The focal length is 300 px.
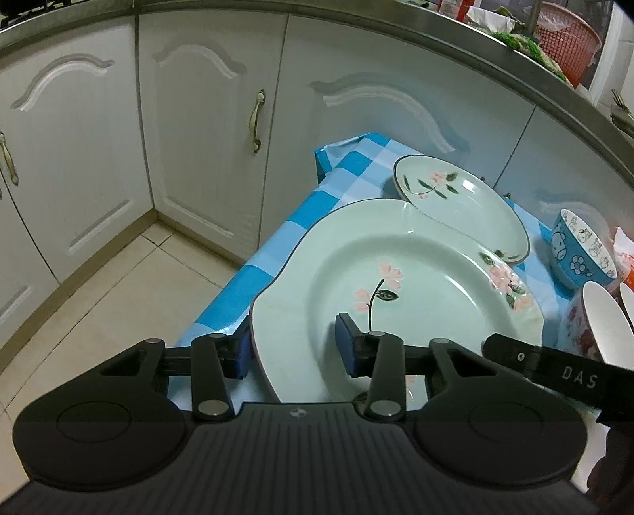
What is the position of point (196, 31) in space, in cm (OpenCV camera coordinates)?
(-20.0, -40.4, 39.8)

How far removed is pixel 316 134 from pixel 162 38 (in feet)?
1.29

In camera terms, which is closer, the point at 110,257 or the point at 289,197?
the point at 289,197

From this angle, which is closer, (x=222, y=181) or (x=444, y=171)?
(x=444, y=171)

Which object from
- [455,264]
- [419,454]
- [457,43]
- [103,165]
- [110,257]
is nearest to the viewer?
[419,454]

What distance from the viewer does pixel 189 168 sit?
641mm

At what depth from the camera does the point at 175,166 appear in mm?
656

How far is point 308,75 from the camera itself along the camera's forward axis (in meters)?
0.40

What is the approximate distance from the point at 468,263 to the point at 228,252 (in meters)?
0.71

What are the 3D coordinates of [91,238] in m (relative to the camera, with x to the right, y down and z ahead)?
(-0.571, -0.030, 0.626)

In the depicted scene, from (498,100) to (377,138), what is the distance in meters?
0.20

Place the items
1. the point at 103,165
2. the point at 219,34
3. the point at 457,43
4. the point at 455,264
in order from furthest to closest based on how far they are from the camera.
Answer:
the point at 103,165 > the point at 219,34 > the point at 457,43 > the point at 455,264

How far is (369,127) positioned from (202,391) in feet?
1.46

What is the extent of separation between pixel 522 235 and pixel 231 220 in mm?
617

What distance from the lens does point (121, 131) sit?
1.815 ft

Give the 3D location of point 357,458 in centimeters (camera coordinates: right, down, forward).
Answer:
(1.0, 3.9, 4.3)

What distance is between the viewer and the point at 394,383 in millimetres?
68

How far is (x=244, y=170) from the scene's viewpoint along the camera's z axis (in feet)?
1.90

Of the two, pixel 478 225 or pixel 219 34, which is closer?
pixel 478 225

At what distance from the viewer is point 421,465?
0.129 ft

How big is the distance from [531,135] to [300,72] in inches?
14.94

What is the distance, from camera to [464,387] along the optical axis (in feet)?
0.20

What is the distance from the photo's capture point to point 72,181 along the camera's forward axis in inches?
19.45
